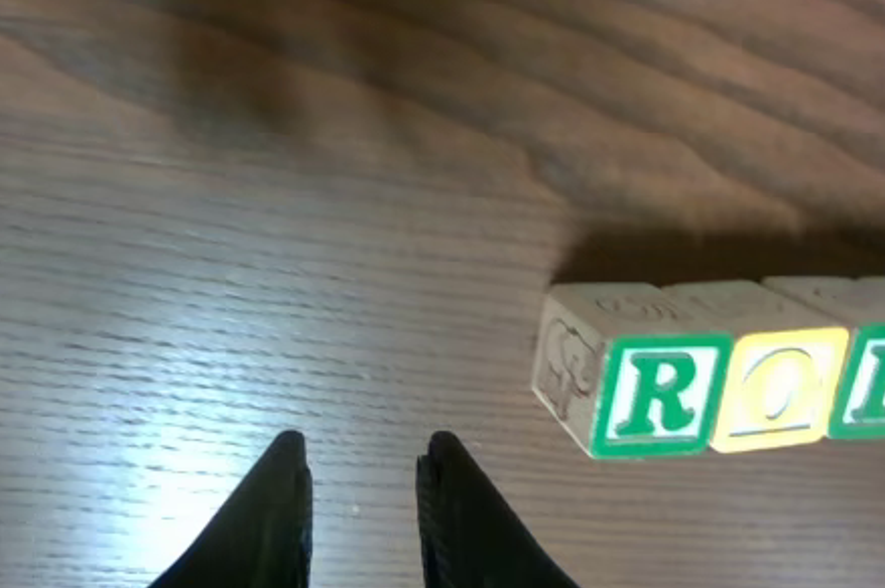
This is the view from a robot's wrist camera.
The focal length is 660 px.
**Question:** Looking at this frame, how far are the fingertips from the pale block at (791,341), in cm?
**Answer:** around 10.8 cm

**Question:** By how much, and which way, is the cube at (629,357) off to the side of the gripper, in cm?
**Answer:** right by 5.7 cm

**Question:** Measured only along the gripper's pointing direction, how far away from the fingertips is the cube at (629,357), in cm?
**Answer:** around 4.1 cm

